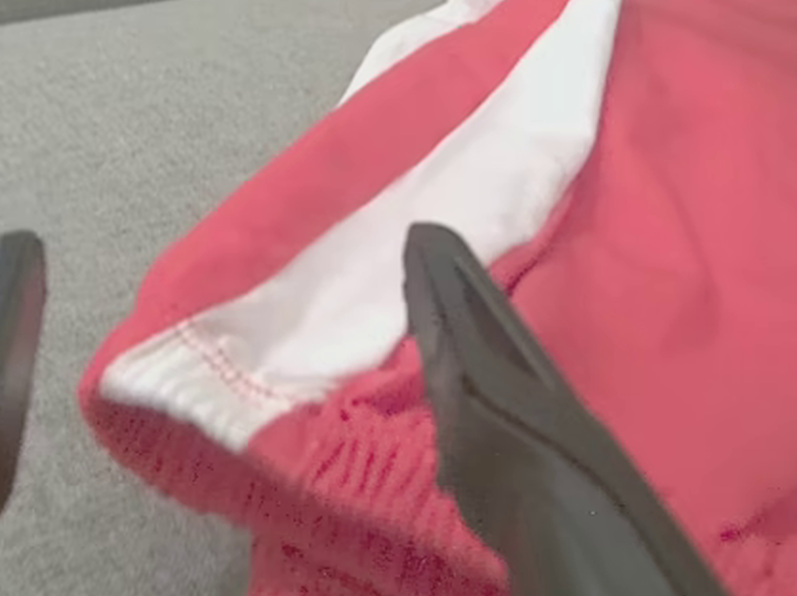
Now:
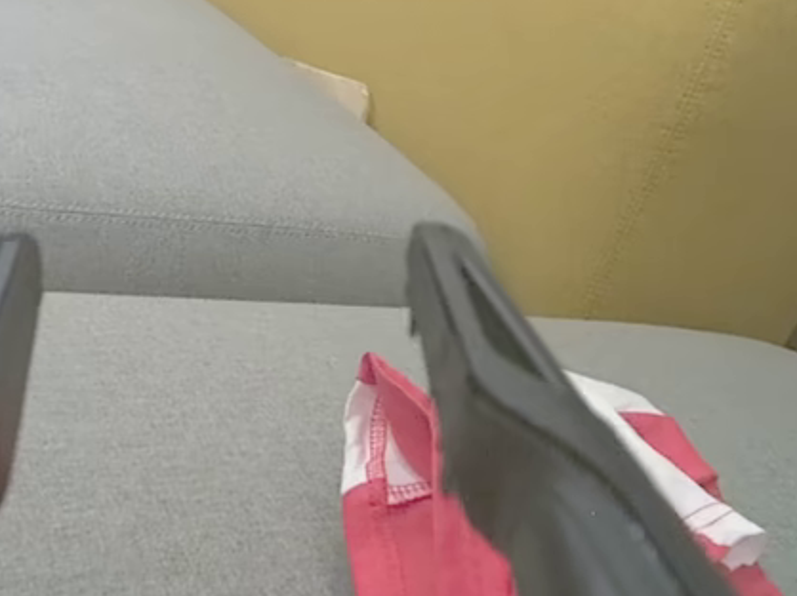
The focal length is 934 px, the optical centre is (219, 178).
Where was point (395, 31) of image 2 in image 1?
out of view
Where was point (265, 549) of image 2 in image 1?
hidden
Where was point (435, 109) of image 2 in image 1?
out of view
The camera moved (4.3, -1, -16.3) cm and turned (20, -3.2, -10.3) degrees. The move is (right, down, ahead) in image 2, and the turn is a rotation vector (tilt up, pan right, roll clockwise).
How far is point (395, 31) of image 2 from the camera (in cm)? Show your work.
Match in image 1: out of view, so can't triangulate
Depth by eye ≈ 110.5 cm
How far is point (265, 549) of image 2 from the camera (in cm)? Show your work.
Match in image 1: hidden, so can't triangulate
Depth by eye ≈ 32.0 cm
